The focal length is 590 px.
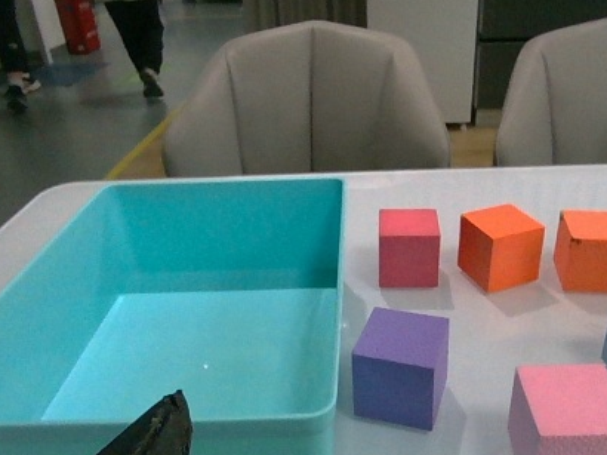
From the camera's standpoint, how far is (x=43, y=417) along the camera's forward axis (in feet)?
1.512

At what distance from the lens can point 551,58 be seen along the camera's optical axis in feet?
3.247

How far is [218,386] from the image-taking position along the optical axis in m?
0.481

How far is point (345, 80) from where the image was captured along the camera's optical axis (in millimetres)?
1035

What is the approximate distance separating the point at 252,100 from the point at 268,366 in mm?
682

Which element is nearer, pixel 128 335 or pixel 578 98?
pixel 128 335

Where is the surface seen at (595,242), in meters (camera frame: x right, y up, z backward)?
(0.270, -0.013, -0.522)

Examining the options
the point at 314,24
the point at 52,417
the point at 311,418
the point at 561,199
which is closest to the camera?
the point at 311,418

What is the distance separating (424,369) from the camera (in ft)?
1.264

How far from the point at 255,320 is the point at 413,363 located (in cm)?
20.6

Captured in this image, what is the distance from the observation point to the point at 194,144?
1.036m

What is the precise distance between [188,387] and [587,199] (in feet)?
1.814

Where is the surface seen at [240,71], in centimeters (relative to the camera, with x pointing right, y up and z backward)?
(-10.9, 27.4, -107.8)

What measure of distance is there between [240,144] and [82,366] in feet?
2.114

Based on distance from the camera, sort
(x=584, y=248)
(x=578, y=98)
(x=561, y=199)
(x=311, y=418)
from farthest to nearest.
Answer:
1. (x=578, y=98)
2. (x=561, y=199)
3. (x=584, y=248)
4. (x=311, y=418)

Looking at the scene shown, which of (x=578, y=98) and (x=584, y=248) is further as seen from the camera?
(x=578, y=98)

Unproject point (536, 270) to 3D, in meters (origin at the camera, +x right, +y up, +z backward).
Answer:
(0.233, -0.043, -0.570)

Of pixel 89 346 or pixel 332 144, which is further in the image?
pixel 332 144

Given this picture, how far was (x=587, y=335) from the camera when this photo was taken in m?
0.495

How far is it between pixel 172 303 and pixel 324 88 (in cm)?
58.6

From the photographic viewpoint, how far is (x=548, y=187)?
779mm

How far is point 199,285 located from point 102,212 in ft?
0.381

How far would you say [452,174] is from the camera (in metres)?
0.842
